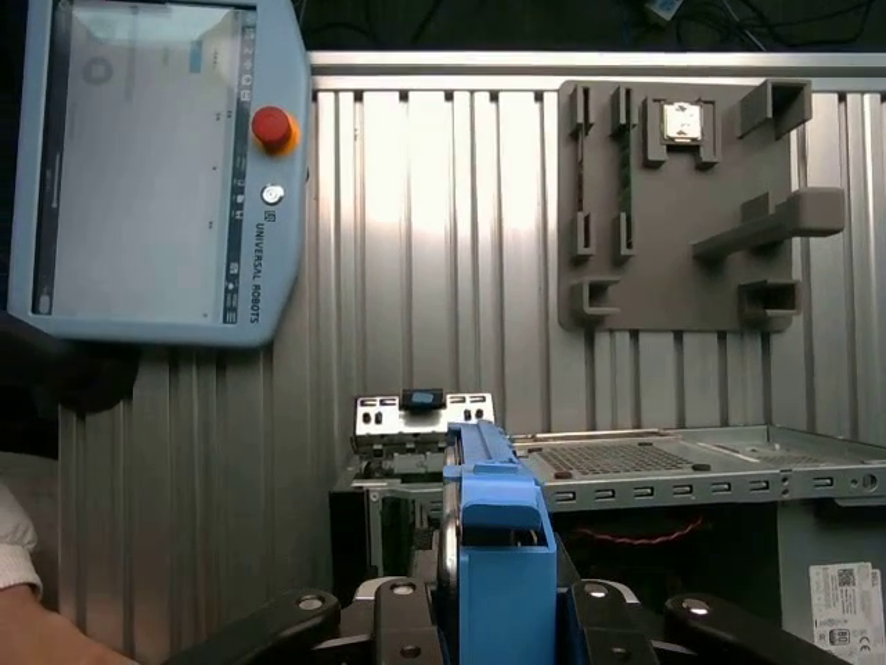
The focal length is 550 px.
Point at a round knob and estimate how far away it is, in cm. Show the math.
Pixel: (274, 130)
Edge pixels: (274, 107), (274, 153)
Size in pixels = 153 - 107 = 46 px
Actual size: about 3.4 cm
Distance from the camera = focal length * actual size / size in pixels = 550 * 3.4 / 46 = 40.7 cm
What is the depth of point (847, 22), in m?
1.335
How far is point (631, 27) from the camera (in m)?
1.322
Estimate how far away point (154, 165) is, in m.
0.440
